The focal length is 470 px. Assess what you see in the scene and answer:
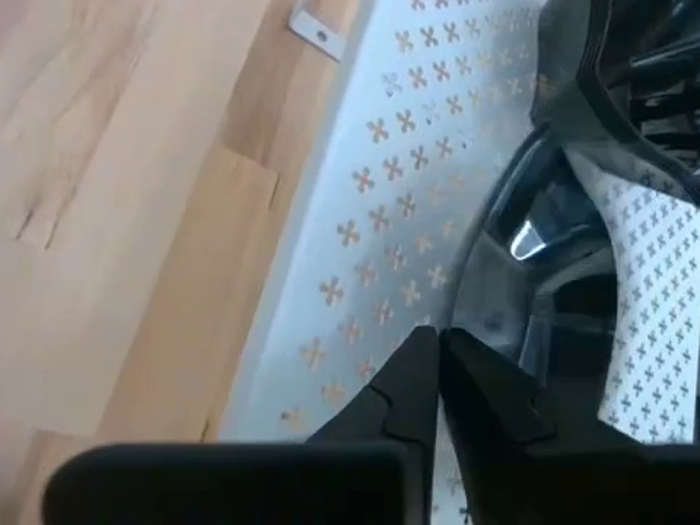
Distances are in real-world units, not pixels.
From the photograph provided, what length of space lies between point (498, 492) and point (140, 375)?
0.199m

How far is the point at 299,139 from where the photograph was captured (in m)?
0.278

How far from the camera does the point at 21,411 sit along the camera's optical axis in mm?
204

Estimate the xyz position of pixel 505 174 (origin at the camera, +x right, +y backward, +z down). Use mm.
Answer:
(55, -162, -31)

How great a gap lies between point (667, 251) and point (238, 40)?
24.8 cm

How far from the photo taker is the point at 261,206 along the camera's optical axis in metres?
0.263

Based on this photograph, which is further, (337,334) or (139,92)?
(139,92)

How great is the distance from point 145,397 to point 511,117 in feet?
0.652

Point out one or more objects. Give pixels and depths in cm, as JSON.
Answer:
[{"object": "rack", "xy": [395, 190], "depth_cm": 13.8}, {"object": "glossy dish", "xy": [527, 277], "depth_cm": 15.6}]

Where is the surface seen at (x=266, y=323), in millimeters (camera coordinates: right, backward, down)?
(-20, -118, 15)

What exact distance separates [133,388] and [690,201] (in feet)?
0.814

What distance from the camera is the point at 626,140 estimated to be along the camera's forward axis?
154 millimetres

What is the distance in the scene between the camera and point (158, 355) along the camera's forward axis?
23.1 centimetres

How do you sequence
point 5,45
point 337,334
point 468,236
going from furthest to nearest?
point 5,45 → point 468,236 → point 337,334

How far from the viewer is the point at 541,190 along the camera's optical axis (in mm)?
166

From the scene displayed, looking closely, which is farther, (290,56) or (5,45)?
(290,56)

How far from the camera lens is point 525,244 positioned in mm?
158

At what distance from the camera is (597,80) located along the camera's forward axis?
14.8cm
